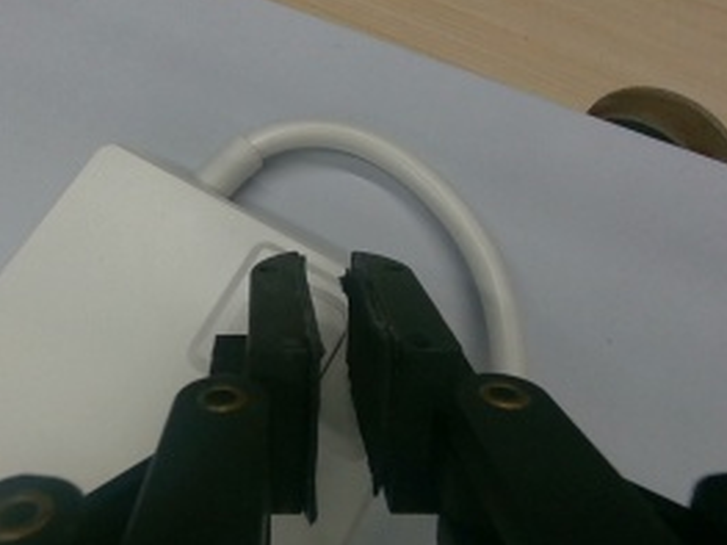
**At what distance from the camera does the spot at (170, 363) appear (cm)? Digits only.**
11.1

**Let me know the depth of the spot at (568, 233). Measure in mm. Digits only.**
159

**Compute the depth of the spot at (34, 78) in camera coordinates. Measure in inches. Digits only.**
6.1

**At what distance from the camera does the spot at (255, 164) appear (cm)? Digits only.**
14.8

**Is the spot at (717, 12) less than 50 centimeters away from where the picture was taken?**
yes

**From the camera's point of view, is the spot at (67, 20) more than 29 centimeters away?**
no

